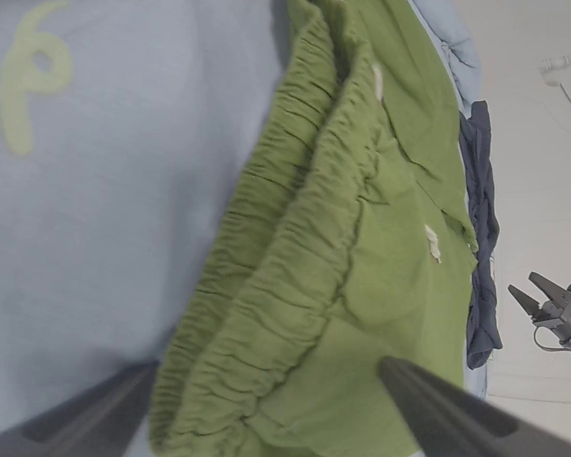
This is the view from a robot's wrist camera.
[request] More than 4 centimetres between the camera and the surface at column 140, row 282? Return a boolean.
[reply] True
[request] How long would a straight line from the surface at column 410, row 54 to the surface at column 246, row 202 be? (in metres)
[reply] 0.18
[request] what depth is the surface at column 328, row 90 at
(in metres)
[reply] 0.10
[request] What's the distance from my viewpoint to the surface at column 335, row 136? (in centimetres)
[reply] 9
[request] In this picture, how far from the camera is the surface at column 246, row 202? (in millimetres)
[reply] 90
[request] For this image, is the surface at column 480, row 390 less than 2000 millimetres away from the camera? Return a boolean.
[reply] True
